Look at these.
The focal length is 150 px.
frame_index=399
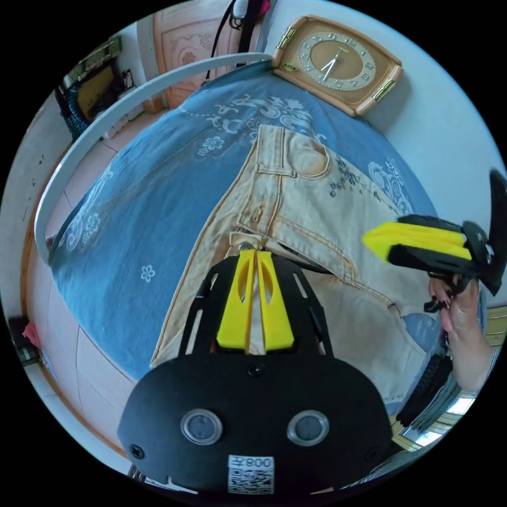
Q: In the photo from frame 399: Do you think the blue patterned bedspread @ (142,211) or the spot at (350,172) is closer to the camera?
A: blue patterned bedspread @ (142,211)
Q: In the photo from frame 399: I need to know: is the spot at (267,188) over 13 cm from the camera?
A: yes
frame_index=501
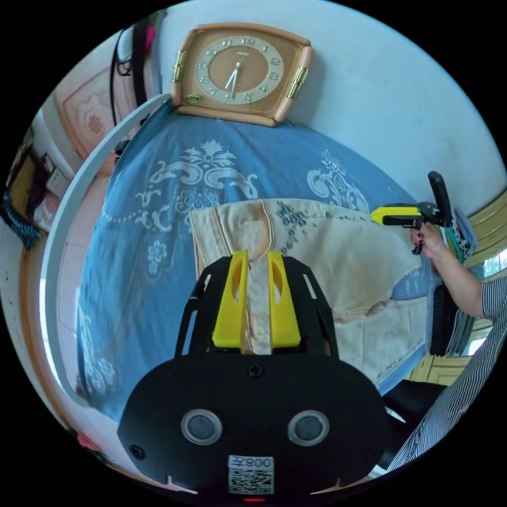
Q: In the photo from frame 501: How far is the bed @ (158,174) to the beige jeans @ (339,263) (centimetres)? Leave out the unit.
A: 56.1
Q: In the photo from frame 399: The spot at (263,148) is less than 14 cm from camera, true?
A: no
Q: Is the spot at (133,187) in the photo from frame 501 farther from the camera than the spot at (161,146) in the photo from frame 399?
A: yes
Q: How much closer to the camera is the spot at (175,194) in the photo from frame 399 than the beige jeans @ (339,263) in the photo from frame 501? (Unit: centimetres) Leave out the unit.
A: 13.7
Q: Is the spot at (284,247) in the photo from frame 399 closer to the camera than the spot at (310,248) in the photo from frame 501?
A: yes
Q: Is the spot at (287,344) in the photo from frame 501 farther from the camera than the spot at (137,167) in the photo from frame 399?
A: no
